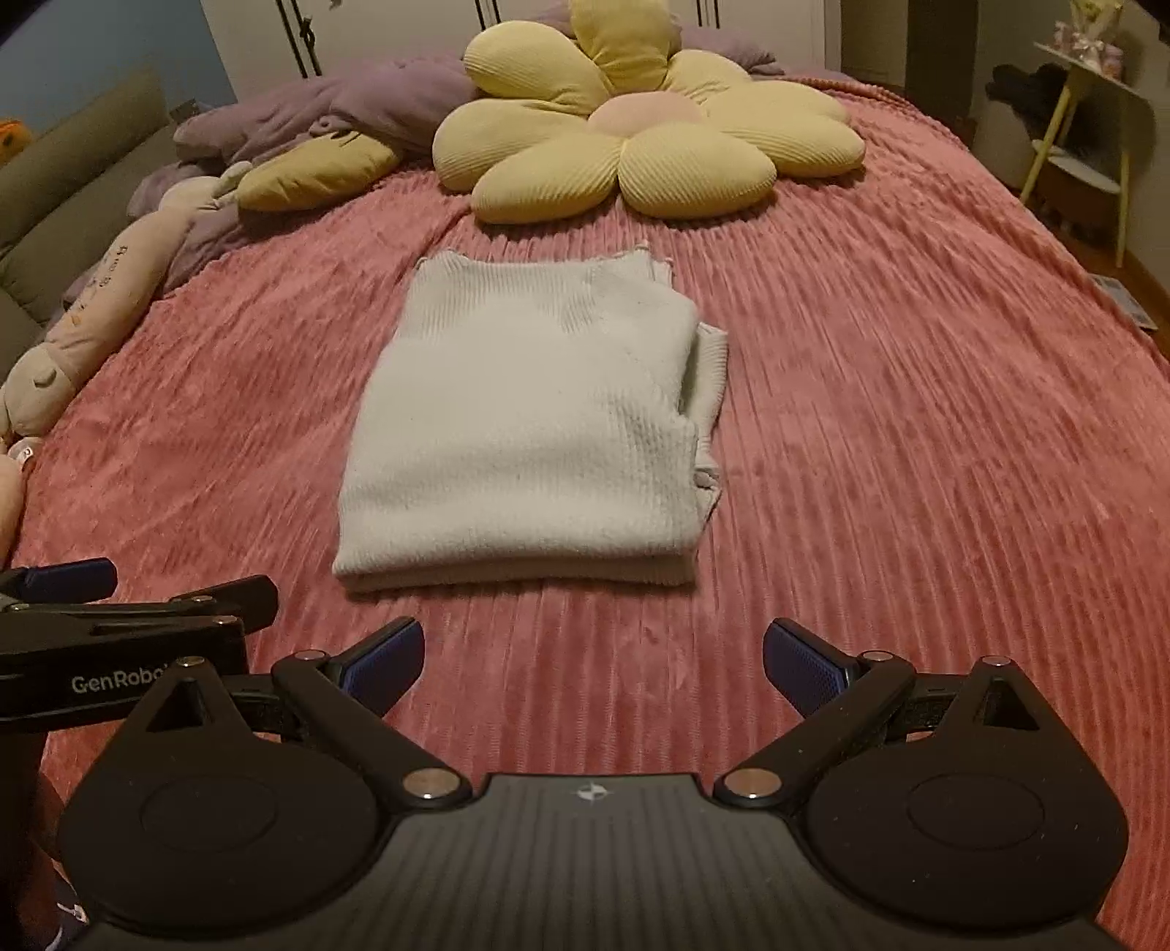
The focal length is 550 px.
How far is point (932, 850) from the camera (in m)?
0.039
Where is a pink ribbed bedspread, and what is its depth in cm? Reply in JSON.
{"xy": [944, 431], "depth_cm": 27.6}
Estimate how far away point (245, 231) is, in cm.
71.1
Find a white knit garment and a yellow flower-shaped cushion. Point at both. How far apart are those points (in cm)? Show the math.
White knit garment: pixel (538, 414), depth ≈ 28.2 cm
Yellow flower-shaped cushion: pixel (692, 140), depth ≈ 44.9 cm
Gap across the image ≈ 33.2 cm
Depth gap = 44.9 − 28.2 = 16.7 cm
Distance = √(gap across the image² + depth gap²) = √(33.2² + 16.7²) = 37.2 cm
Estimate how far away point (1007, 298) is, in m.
0.333
